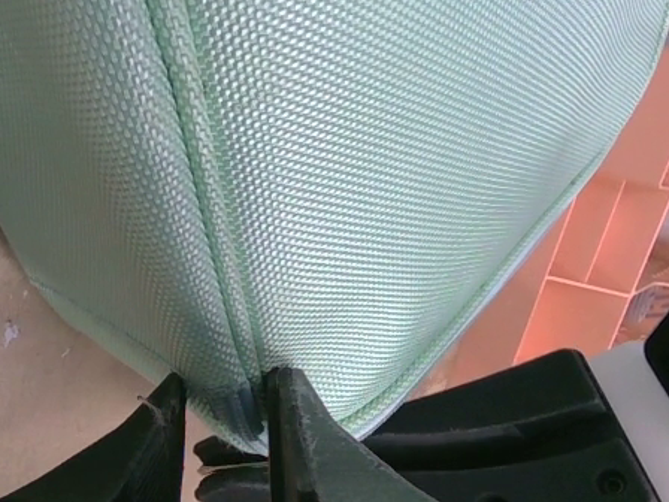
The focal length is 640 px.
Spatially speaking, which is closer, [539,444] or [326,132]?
[326,132]

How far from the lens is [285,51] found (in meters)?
0.10

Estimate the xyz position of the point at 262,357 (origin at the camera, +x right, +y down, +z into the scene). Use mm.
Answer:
(-15, 22, 133)

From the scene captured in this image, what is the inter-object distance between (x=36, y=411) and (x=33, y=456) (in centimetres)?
1.8

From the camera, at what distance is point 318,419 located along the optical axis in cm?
11.5

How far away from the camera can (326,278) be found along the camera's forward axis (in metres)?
0.14

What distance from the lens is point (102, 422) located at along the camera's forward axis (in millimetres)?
223

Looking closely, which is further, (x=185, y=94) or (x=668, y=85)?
(x=668, y=85)

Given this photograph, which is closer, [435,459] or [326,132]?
[326,132]

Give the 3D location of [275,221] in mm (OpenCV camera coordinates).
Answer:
(-11, -5, 119)

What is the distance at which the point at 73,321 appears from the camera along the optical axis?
0.17 metres

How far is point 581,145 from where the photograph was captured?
0.23 meters

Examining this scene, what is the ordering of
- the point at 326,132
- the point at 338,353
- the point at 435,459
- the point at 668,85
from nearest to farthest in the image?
the point at 326,132, the point at 338,353, the point at 435,459, the point at 668,85

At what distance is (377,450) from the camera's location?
190 mm

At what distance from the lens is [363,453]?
9.9 cm

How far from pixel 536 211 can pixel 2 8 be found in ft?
0.56

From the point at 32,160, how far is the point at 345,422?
100mm

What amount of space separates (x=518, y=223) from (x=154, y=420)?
5.49 inches

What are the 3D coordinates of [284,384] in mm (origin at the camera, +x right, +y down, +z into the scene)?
(-10, 27, 129)

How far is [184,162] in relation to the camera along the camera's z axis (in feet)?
0.34

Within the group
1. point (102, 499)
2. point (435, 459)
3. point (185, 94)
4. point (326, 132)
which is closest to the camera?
point (102, 499)

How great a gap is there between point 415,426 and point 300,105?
0.12m
